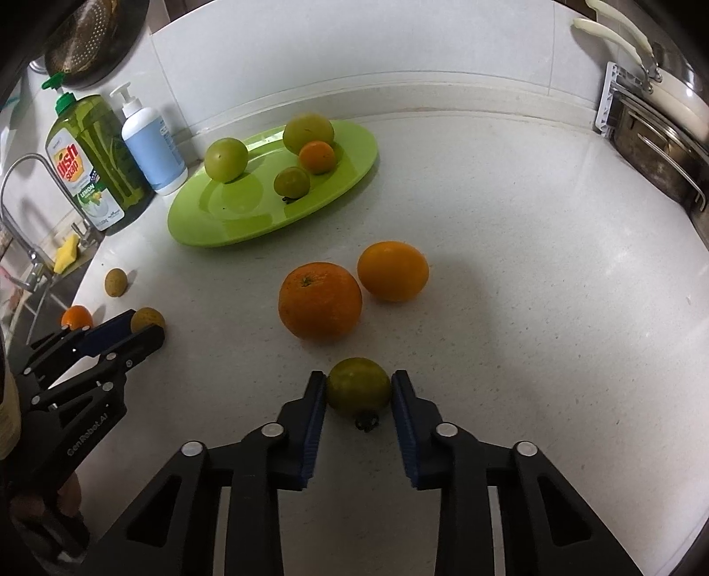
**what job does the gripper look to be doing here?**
It seems to be picking up fruit from the counter, maybe to sort it onto the plate.

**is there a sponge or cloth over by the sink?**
Yes, there's a yellow one by the sink.

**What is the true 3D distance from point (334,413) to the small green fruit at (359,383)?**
around 3.0 cm

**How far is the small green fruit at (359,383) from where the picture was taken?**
around 10.9 cm

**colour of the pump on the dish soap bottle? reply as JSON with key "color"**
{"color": "green"}

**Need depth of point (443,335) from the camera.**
around 14.0 cm

